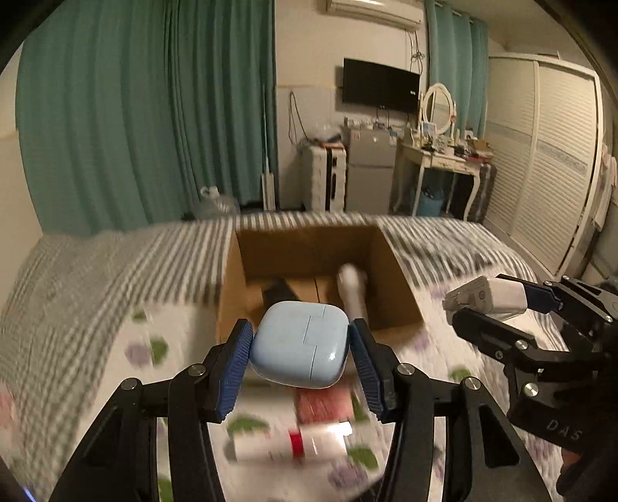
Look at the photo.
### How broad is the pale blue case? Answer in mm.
approx. 46 millimeters

